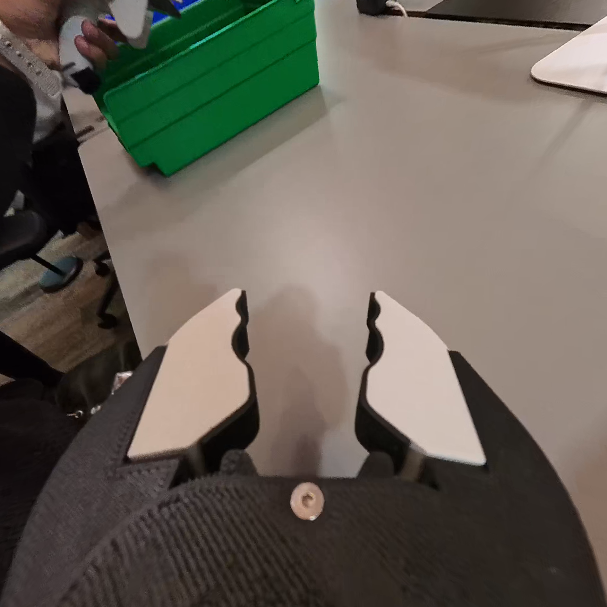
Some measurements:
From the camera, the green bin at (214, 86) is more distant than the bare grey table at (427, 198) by 10.0 centimetres.
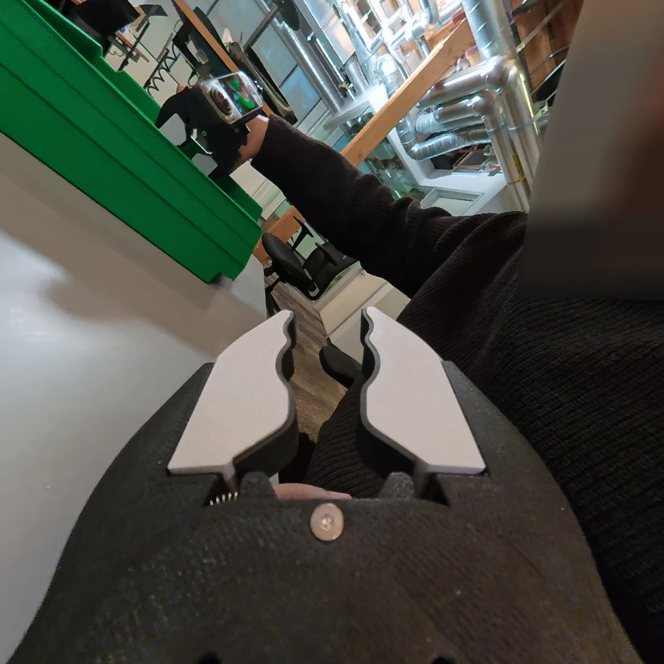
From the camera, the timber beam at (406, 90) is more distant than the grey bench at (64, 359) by 229.0 centimetres.
